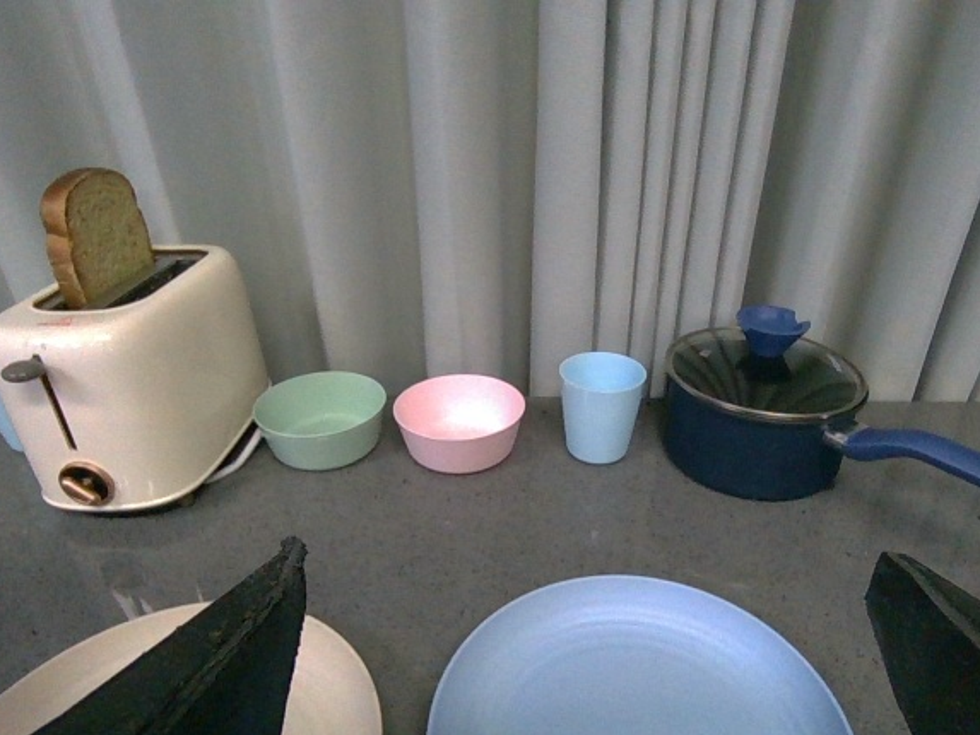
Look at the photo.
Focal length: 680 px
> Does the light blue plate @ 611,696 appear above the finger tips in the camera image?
no
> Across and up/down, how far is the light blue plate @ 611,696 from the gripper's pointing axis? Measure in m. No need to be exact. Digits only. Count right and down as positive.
(0.04, 0.27)
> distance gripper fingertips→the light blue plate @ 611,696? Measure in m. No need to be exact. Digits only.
0.33
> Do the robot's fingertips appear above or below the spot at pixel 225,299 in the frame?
below
